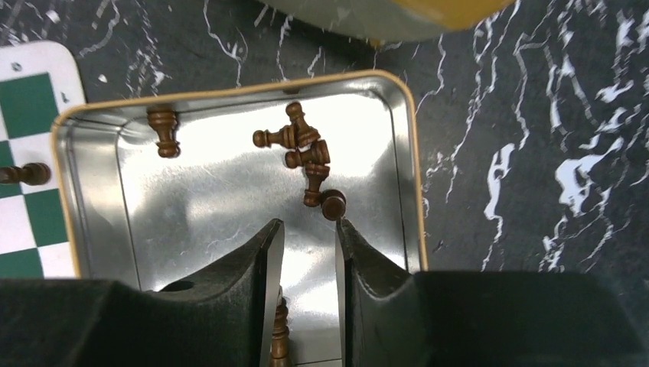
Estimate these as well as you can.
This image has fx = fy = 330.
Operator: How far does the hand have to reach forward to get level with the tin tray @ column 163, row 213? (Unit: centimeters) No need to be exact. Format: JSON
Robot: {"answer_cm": 5}
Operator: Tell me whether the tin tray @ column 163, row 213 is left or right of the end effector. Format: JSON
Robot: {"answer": "left"}
